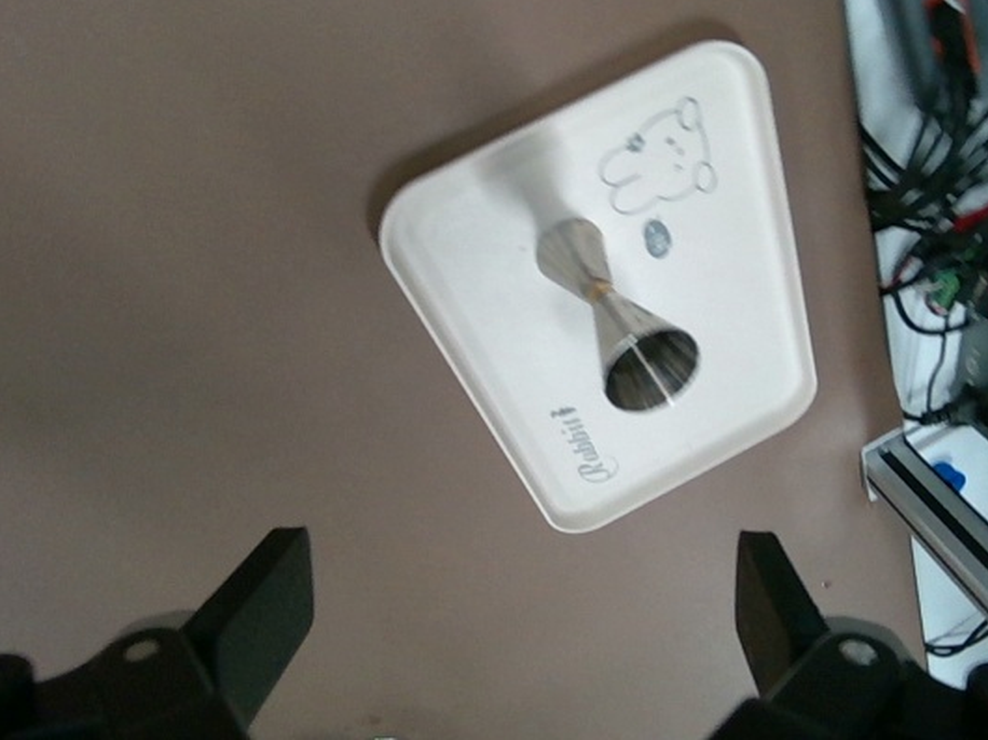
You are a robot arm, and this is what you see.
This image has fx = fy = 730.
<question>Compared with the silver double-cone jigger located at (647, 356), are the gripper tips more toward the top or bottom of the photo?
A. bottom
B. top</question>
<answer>A. bottom</answer>
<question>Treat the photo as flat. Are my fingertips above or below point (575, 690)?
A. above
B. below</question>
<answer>A. above</answer>
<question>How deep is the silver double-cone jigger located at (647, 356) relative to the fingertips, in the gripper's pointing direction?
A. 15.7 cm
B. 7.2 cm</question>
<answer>A. 15.7 cm</answer>
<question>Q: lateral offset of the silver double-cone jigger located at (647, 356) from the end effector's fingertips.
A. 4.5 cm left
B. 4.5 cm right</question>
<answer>B. 4.5 cm right</answer>
